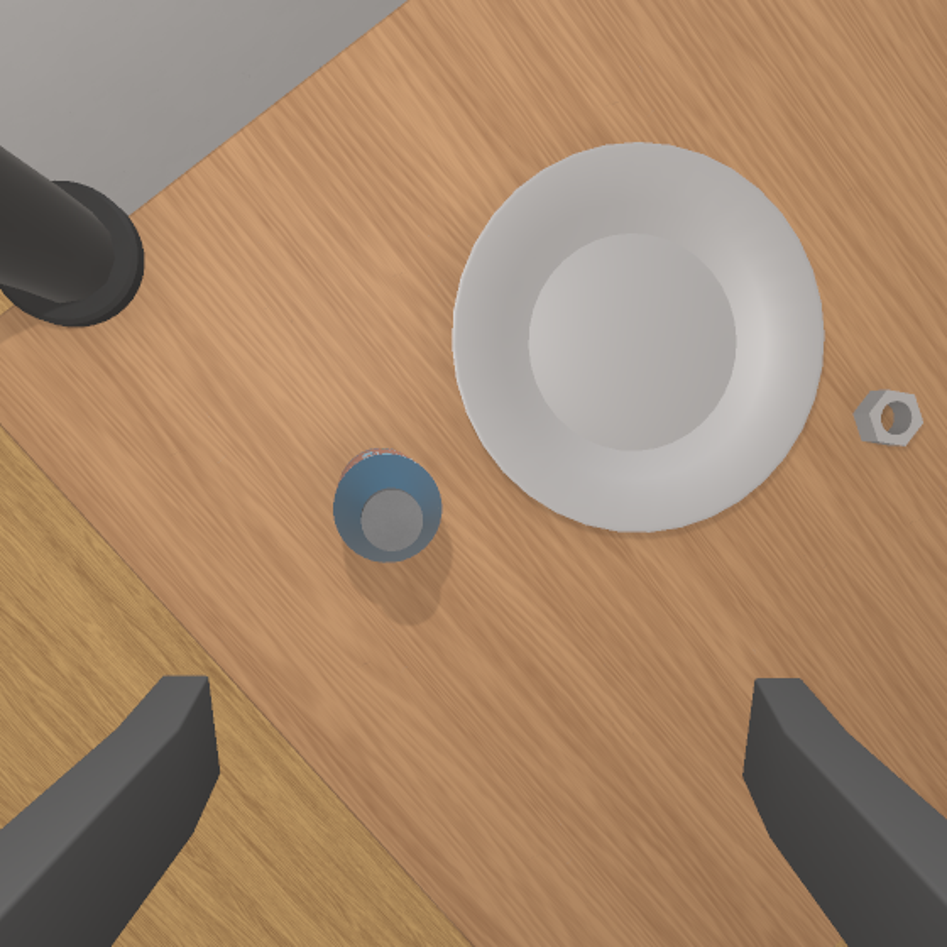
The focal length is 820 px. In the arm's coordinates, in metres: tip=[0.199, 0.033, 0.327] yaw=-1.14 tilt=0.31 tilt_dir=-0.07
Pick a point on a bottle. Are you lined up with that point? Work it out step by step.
Bottle: pixel (386, 508)
Spot straight below the gripper: (403, 537)
Error right in the image ~ -0.008 m
Error up in the image ~ 0.015 m
Image right, in the arm's axes = (cos(yaw), sin(yaw)) = (cos(-1.14), sin(-1.14)) = (0.418, -0.909)
Image up, in the arm's axes = (-sin(yaw), cos(yaw)) = (0.909, 0.418)
Move = error right * image right + error up * image up = -0.008 * (0.418, -0.909) + 0.015 * (0.909, 0.418) = (0.010, 0.014) m
New position = tip + move = (0.199, 0.033) + (0.010, 0.014) = (0.209, 0.047) m
Distance to move = sqrt(0.010**2 + 0.014**2) = 0.017 m
Lined up (within 0.02 m)? 0.017 < 0.02, so yes
